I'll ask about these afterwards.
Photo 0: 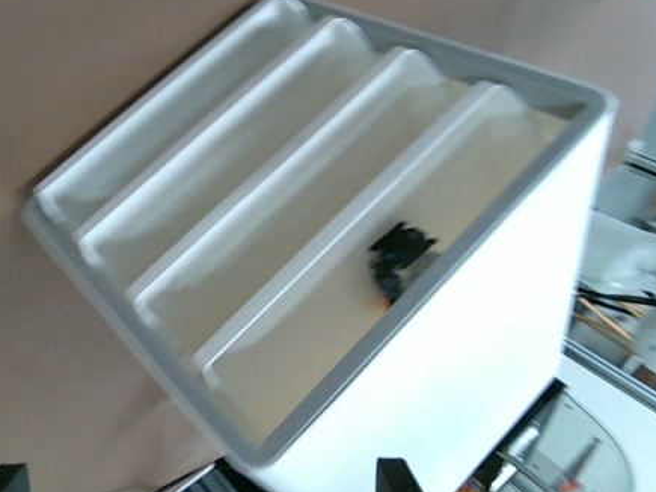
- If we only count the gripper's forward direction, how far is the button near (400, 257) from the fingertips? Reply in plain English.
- About 7.9 inches along the axis.
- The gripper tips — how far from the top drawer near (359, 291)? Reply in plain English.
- 9.0 inches.
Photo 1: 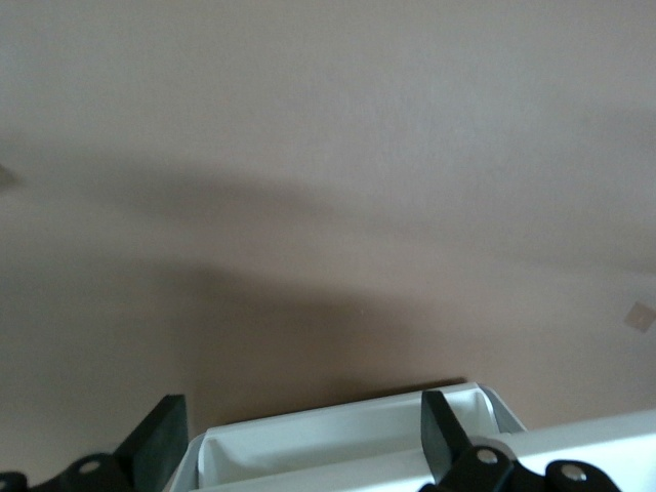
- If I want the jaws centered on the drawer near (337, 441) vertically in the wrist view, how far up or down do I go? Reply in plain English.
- Should be 4.9 inches down.
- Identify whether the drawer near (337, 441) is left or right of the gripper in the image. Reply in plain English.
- Right.
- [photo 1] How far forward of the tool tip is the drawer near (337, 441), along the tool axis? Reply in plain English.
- Roughly 7.0 inches.
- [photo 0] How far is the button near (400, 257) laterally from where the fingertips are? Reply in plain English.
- Best guess: 4.2 inches right.
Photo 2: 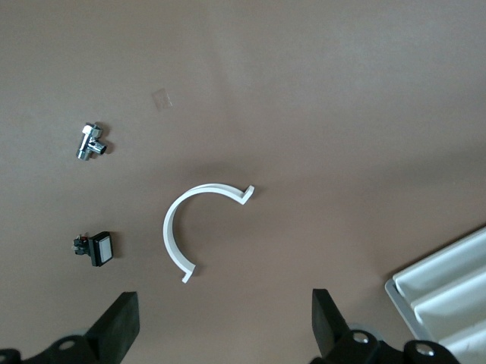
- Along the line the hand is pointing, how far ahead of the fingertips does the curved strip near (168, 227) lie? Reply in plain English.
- 12.2 inches.
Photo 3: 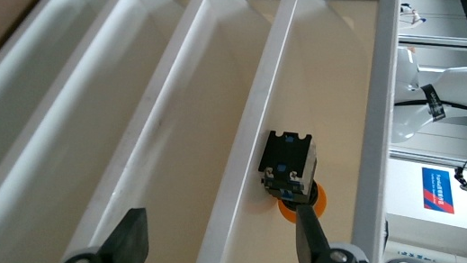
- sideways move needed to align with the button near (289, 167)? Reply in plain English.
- Around 1.5 inches right.
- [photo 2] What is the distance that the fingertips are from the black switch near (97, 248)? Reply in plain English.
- About 15.4 inches from the black switch near (97, 248).
